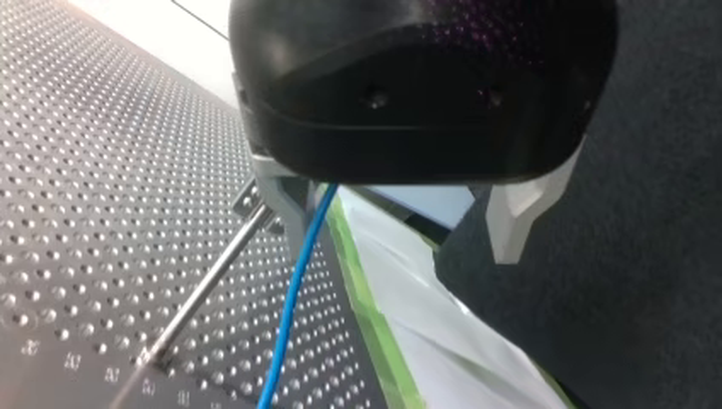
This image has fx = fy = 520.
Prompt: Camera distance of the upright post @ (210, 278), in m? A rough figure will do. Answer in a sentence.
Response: The upright post @ (210, 278) has a depth from the camera of 0.28 metres.

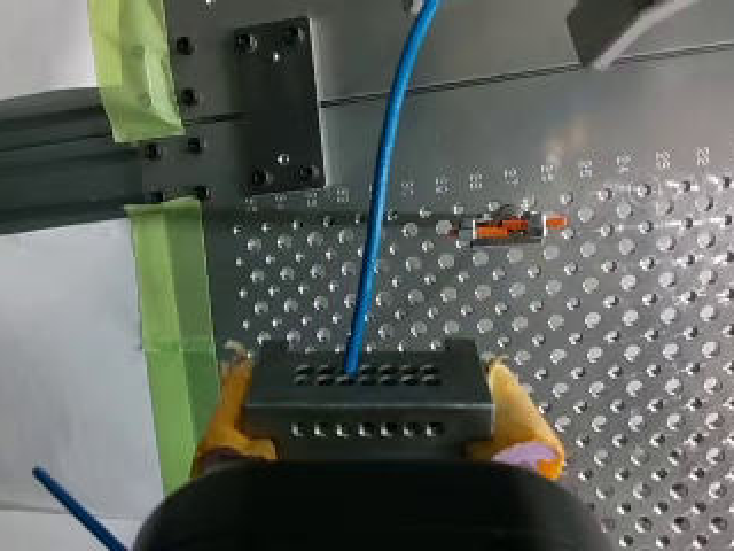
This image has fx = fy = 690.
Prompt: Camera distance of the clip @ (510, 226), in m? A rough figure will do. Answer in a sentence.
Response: The clip @ (510, 226) has a depth from the camera of 0.25 metres.

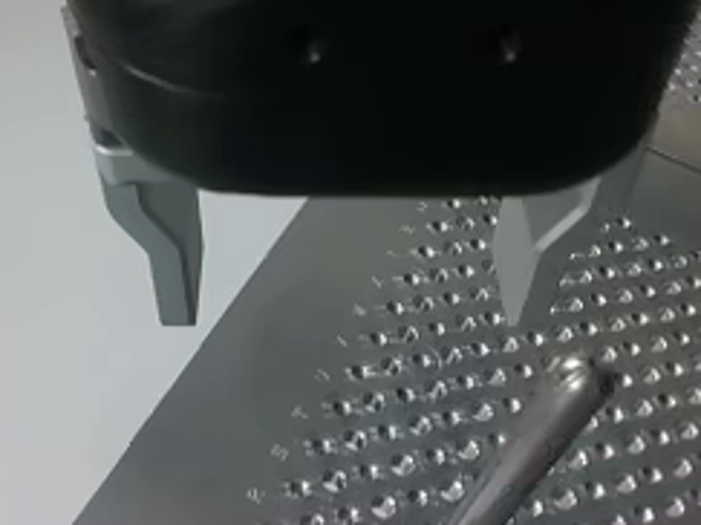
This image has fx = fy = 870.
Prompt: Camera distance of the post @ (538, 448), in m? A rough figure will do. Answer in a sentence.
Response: The post @ (538, 448) has a depth from the camera of 0.20 metres.

